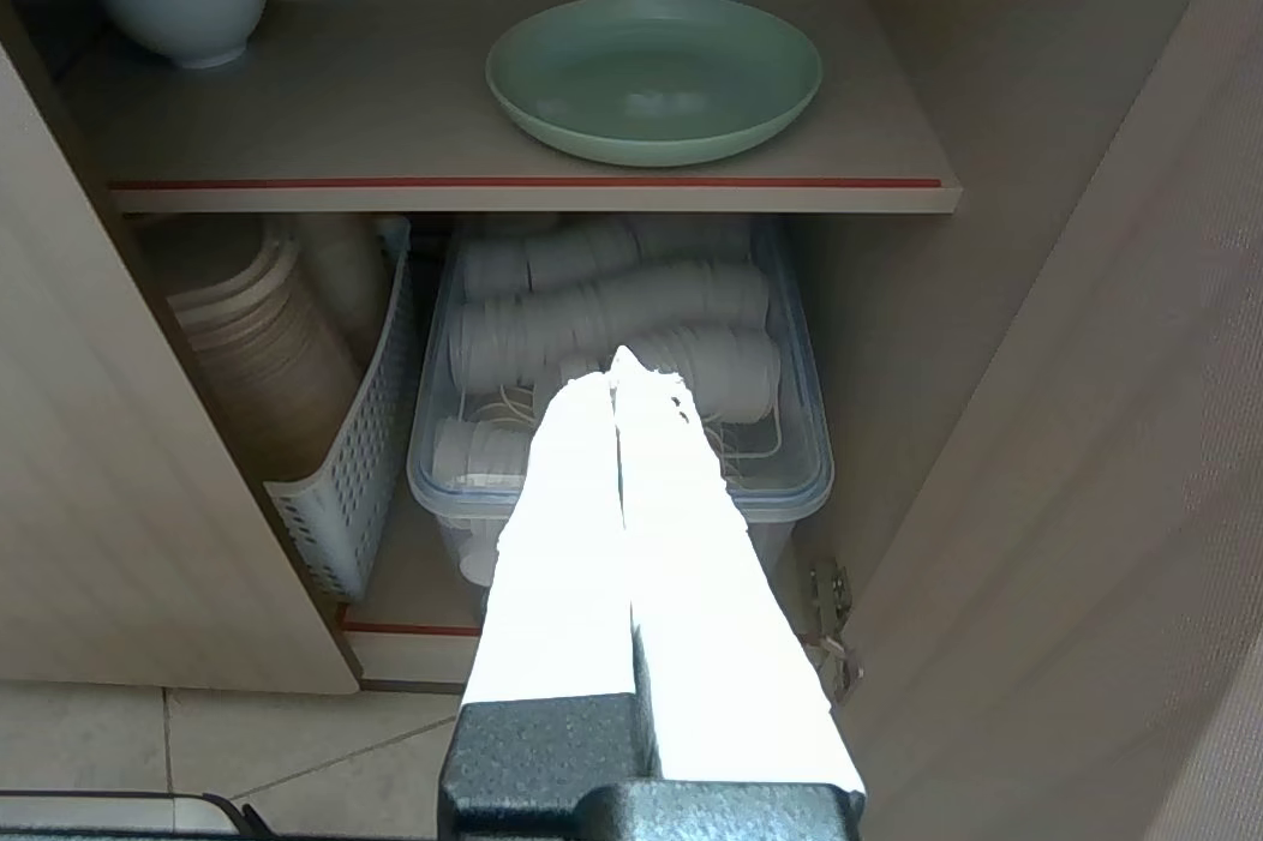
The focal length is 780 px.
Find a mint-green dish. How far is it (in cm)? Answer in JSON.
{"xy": [654, 77], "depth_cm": 52.2}
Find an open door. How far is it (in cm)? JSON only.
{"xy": [1124, 480], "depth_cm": 29.6}
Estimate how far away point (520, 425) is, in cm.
62.3
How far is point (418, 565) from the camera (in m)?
0.75
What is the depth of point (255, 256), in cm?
53.8
